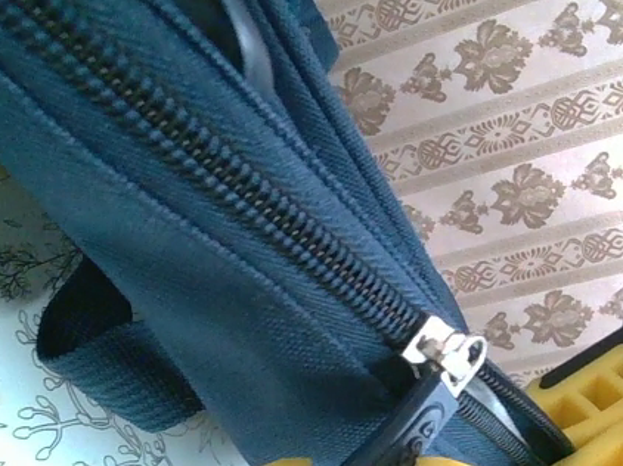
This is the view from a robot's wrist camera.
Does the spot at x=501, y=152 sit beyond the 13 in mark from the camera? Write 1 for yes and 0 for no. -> 1
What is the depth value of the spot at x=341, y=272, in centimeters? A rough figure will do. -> 9 cm
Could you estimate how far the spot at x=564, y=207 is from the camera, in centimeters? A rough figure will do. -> 56 cm
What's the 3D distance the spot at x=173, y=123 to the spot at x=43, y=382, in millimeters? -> 124 mm
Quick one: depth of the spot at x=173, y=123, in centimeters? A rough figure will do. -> 8 cm
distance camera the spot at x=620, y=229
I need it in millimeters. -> 552 mm
